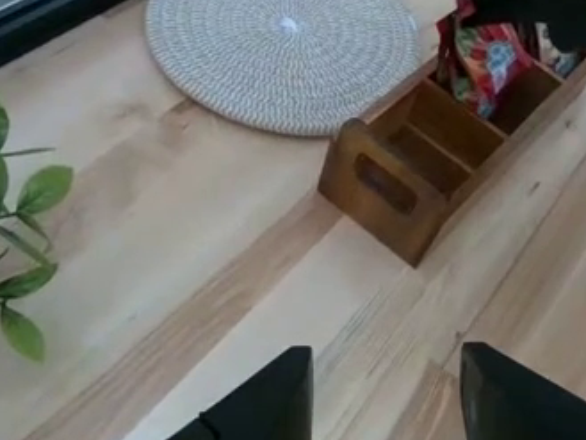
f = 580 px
Picture the gripper moving 6 inches forward the way it points: would its fingertips end up past the wooden box located at <451, 143>?
A: No
B: Yes
A
Would a leftward move of the gripper carry it away from the wooden box located at <451, 143>?
A: Yes
B: No
A
